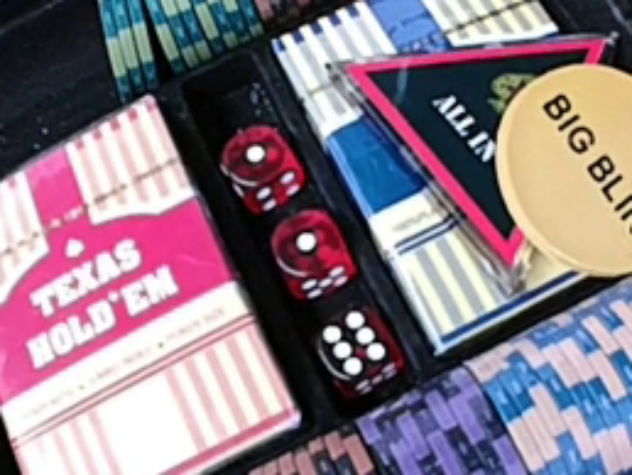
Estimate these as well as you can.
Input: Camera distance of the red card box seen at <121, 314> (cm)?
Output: Roughly 18.6 centimeters
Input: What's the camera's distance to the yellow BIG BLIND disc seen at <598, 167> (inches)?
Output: Roughly 6.6 inches
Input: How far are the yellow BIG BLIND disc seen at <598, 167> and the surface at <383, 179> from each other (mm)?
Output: Roughly 48 millimeters
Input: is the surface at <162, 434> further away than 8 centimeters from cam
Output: Yep
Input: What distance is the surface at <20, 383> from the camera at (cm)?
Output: Roughly 18.5 centimeters
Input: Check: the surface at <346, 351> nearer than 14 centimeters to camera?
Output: Nope
